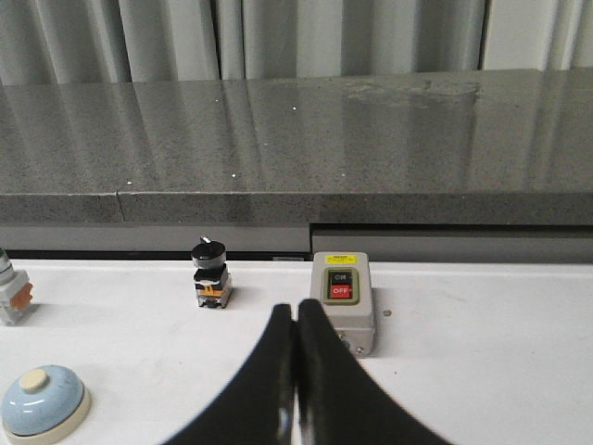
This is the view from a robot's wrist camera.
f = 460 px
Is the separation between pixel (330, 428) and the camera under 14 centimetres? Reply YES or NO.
YES
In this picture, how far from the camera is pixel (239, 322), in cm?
46.6
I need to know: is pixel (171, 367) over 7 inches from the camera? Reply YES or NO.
YES
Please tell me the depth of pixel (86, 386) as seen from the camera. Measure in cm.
40.5
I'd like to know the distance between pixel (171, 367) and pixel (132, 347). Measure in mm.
54
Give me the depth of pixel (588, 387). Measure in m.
0.375
